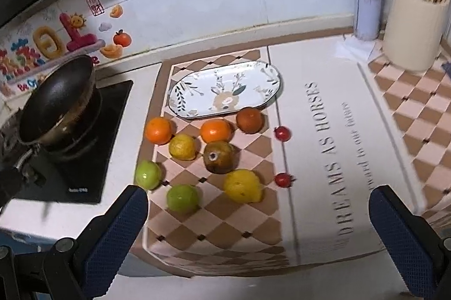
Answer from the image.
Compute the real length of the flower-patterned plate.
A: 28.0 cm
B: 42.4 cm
A
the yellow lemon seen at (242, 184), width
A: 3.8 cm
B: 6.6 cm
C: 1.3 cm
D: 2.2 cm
B
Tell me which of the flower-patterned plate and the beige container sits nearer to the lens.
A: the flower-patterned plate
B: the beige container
B
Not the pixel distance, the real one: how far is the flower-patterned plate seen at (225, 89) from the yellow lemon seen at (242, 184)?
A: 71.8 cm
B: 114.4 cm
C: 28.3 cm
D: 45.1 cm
C
